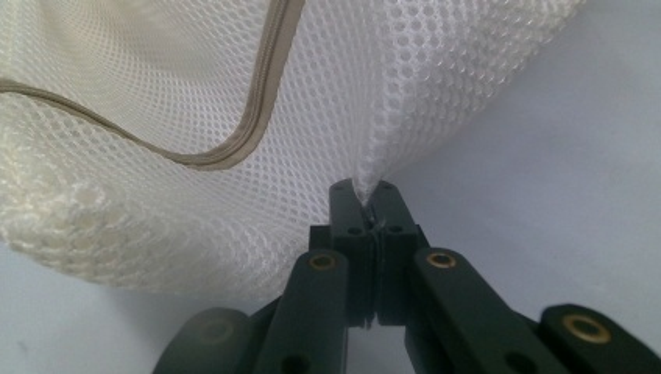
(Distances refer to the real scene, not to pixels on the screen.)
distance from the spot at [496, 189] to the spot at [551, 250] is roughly 3 cm
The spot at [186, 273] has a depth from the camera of 11 cm.
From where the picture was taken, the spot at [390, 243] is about 8 cm away.
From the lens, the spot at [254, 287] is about 11 cm away.
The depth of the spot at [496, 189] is 15 cm.
